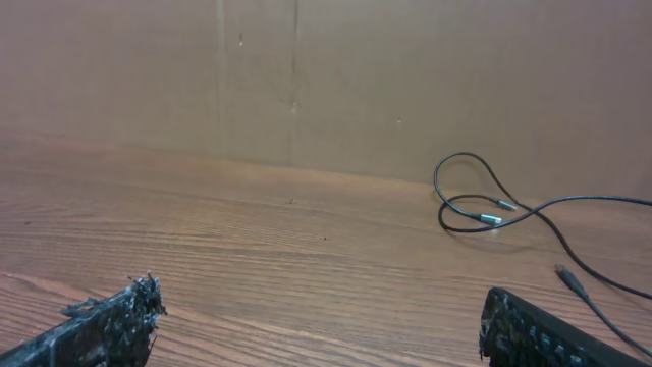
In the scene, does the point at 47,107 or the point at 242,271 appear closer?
the point at 242,271

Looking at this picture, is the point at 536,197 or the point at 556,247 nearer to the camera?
the point at 556,247

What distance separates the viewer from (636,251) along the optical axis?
0.461m

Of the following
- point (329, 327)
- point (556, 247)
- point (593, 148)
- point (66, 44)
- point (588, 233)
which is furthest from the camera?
point (66, 44)

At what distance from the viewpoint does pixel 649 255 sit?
0.455 meters

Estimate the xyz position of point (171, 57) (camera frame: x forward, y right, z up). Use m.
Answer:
(0.617, -0.284, 0.232)

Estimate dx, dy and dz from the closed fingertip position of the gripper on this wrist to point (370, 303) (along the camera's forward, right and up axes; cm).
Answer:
(24.8, 4.9, -9.2)

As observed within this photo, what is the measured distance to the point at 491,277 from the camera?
39.2 centimetres

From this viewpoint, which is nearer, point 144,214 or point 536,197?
point 144,214

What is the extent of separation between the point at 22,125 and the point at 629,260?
115.4cm

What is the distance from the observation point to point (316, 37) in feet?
1.829

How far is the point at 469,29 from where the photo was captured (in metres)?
0.511

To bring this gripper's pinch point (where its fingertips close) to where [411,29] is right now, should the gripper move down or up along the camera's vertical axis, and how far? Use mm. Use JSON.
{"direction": "up", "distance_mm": 278}

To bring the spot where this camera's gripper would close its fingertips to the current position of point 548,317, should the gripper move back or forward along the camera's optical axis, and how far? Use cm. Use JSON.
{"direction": "back", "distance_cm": 2.2}

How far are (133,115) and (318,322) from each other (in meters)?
0.596

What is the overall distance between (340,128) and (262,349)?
0.416 meters

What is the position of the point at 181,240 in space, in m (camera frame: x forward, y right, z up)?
(0.420, -0.180, -0.075)

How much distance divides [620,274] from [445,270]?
22.7 centimetres

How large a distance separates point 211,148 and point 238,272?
373mm

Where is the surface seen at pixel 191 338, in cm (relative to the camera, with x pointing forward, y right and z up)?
(29.1, -11.7, -14.0)

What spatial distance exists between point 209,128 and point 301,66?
227 mm

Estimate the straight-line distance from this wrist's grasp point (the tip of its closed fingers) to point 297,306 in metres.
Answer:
0.258

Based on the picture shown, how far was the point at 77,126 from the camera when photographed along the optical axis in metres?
0.715

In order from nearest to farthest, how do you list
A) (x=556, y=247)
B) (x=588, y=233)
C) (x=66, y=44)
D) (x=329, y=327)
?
(x=329, y=327) < (x=556, y=247) < (x=588, y=233) < (x=66, y=44)

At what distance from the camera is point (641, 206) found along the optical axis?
0.585m

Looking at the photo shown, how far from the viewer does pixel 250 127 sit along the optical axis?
644mm

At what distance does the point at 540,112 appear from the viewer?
54.0 cm
